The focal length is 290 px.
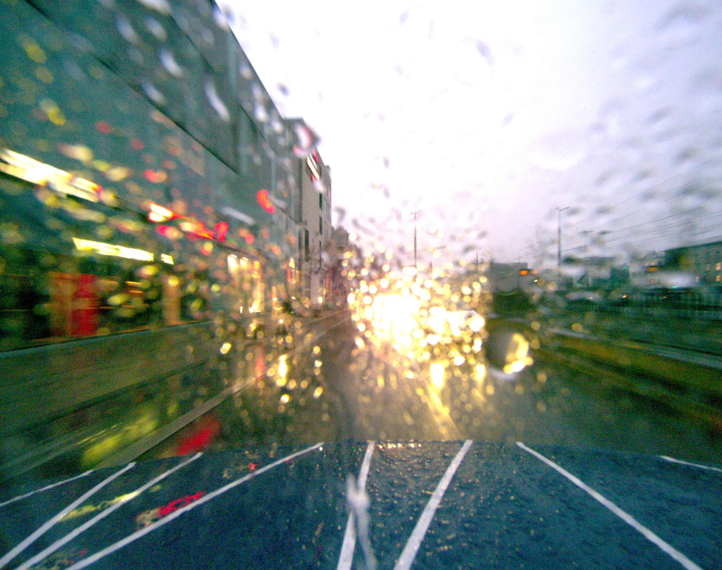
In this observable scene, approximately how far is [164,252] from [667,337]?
1937 cm

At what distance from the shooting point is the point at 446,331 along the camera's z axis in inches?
359

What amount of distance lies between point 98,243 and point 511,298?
1724 centimetres

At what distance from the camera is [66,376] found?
6.26 m

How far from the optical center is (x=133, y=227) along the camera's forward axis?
36.8 feet

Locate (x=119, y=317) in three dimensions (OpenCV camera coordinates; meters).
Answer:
(-8.25, 1.12, 10.15)

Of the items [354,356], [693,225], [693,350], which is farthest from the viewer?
[693,225]

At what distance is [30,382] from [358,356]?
6.80 m

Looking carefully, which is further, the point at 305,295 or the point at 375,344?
the point at 305,295

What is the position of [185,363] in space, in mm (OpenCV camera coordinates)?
(-4491, 2030, 7480)

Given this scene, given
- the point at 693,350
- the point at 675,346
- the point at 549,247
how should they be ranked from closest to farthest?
1. the point at 693,350
2. the point at 675,346
3. the point at 549,247

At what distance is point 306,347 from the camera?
379 inches

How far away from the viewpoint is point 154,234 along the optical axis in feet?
39.3

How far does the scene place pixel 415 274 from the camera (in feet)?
153

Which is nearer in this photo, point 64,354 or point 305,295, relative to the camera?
point 64,354

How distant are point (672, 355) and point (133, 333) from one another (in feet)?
62.5

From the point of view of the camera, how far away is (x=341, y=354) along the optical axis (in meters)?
8.24

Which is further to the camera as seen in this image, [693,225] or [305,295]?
[305,295]

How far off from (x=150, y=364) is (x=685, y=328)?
1615cm

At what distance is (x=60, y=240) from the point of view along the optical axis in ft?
38.3

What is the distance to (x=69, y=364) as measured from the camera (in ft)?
24.1

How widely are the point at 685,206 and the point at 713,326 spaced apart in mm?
4412

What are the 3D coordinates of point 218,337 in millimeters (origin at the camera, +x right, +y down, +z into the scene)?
(-5338, 1991, 10984)
